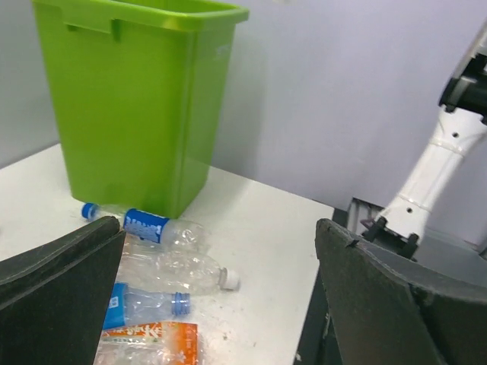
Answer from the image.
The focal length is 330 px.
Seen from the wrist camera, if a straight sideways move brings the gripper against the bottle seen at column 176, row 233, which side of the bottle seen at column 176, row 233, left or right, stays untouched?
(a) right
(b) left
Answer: b
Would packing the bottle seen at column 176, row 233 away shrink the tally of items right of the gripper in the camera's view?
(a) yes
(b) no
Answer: b
